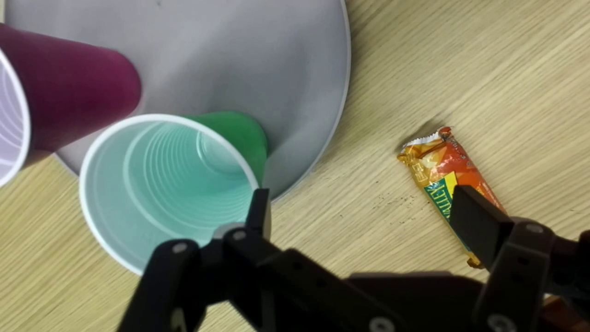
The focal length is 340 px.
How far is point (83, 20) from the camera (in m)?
0.265
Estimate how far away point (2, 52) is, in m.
0.152
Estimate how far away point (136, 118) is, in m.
0.165
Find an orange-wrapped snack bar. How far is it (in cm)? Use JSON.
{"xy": [465, 166], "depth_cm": 25.3}
